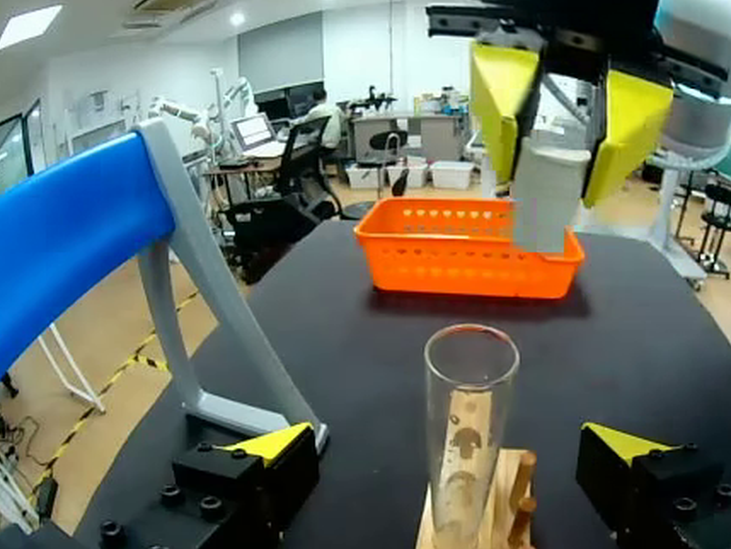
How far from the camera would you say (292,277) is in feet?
1.852

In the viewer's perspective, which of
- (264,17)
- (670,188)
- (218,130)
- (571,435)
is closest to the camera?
(571,435)

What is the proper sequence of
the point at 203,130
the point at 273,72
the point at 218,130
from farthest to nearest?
the point at 273,72
the point at 218,130
the point at 203,130

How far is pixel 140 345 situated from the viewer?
71.84 inches

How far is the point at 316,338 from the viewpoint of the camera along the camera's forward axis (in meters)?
0.423

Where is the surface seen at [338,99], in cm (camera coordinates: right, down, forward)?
(-53.1, -268.8, 515.6)

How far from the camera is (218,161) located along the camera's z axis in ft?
8.575

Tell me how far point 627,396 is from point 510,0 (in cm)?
34.6

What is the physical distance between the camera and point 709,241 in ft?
6.726

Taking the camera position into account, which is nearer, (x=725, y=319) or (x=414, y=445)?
(x=414, y=445)

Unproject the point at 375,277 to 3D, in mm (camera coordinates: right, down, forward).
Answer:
(14, 4, 490)

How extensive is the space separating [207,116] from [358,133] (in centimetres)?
186.0

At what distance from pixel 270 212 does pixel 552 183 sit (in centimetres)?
164.1

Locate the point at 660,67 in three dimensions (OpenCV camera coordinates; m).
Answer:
(0.110, -0.088, 0.091)

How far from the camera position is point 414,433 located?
0.287 meters

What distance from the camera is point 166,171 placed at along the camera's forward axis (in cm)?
19.1

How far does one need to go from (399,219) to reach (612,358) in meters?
0.377

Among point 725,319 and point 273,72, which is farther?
point 273,72

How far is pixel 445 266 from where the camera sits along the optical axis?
44.7 centimetres

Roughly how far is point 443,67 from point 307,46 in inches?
88.10

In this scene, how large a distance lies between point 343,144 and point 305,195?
3123mm

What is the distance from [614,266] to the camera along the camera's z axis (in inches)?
19.21

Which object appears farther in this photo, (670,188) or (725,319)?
(670,188)
